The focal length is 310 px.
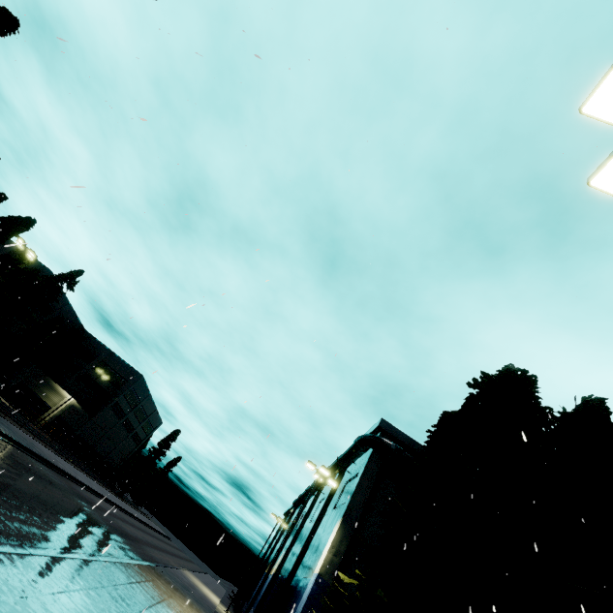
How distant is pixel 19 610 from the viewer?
5400mm

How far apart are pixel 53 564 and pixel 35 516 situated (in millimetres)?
4919

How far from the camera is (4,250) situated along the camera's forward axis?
4950 cm

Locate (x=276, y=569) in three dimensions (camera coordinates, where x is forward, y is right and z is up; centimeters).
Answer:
(3319, -323, -2824)

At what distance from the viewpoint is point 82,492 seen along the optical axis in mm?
27021

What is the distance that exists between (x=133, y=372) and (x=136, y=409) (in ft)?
30.3

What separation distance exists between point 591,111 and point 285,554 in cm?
4275

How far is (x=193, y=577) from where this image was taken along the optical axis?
35050 millimetres

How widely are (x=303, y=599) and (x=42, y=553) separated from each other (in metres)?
15.4

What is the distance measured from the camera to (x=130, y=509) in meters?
49.2

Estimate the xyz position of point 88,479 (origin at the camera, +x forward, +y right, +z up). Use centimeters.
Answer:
(3729, -2632, -2096)

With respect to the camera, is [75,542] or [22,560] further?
[75,542]

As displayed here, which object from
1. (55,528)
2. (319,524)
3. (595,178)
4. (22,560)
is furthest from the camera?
(319,524)

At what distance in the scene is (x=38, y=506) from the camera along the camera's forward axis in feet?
42.5

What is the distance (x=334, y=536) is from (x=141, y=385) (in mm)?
51831

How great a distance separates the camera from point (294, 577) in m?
25.3

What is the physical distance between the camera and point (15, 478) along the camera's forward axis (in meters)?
13.8

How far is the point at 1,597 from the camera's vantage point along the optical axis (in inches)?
209

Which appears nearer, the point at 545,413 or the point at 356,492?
the point at 545,413

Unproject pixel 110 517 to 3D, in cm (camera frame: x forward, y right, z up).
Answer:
(2730, -1729, -1867)

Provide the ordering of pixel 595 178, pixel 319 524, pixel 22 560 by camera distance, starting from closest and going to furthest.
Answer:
pixel 595 178
pixel 22 560
pixel 319 524

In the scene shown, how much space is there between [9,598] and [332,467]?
2775cm

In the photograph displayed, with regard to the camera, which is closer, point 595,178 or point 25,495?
point 595,178
